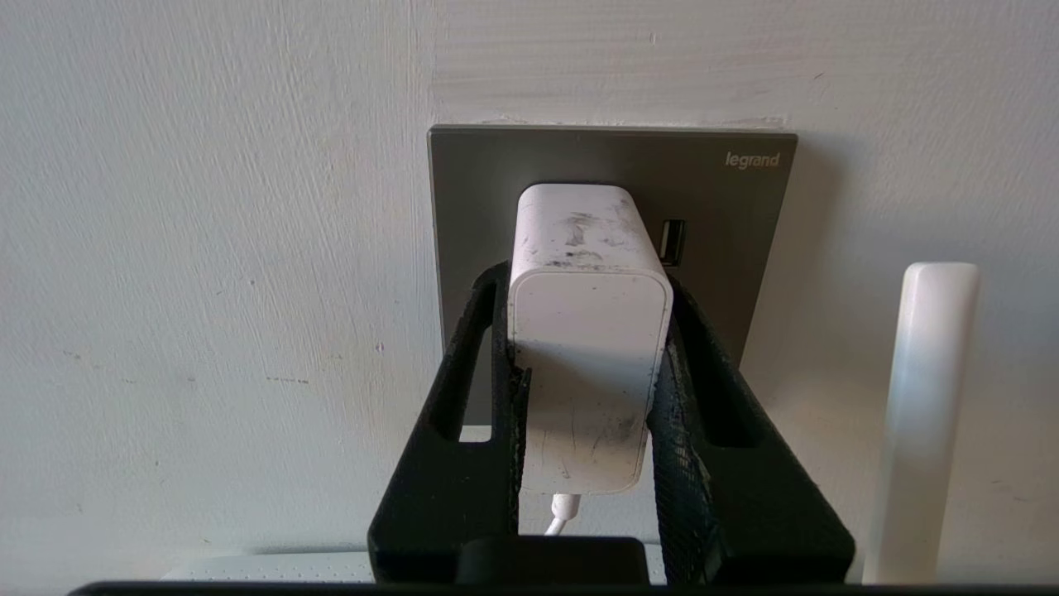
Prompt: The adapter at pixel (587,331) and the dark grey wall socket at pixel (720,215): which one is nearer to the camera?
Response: adapter

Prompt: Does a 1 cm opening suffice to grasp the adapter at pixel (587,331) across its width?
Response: no

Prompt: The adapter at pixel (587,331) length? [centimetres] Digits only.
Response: 7.0

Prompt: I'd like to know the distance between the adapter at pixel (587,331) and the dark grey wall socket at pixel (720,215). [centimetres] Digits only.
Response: 5.6

